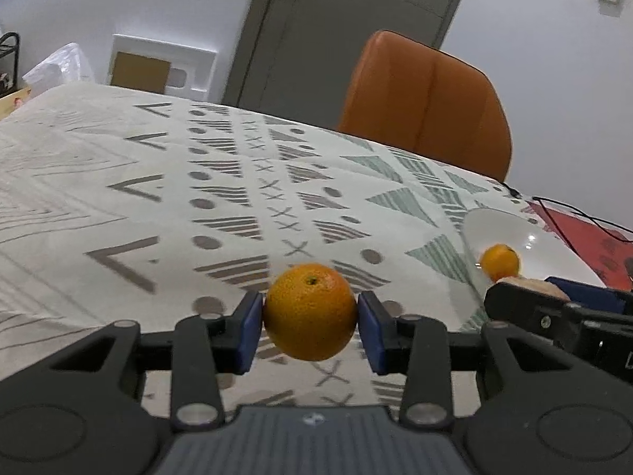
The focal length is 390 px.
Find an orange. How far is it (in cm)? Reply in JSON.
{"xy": [309, 305], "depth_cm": 13.6}
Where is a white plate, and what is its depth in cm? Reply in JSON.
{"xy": [543, 255], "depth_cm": 37.6}
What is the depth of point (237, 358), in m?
0.10
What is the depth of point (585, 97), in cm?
93.5
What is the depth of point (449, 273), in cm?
32.0
